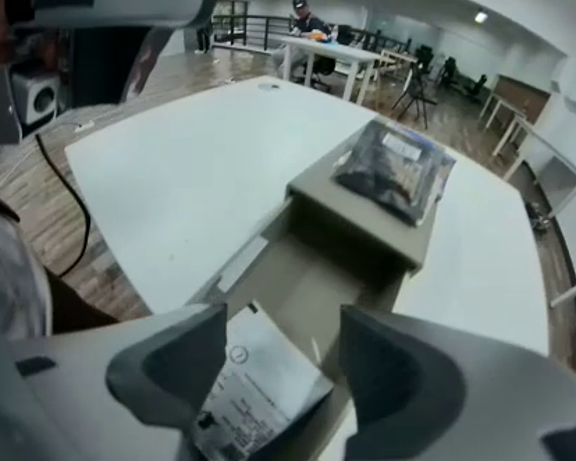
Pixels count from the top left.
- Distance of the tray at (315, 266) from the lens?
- Roughly 0.19 metres from the viewpoint.
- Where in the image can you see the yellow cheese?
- I can't tell, because I don't see any yellow cheese.
